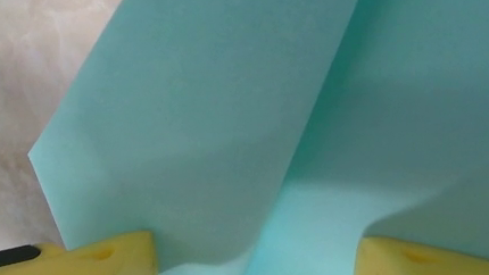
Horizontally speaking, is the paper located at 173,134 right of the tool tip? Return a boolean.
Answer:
False
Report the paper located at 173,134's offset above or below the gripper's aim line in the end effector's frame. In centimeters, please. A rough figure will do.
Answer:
Up: 3 centimetres
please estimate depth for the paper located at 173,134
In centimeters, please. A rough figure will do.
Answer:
8 centimetres
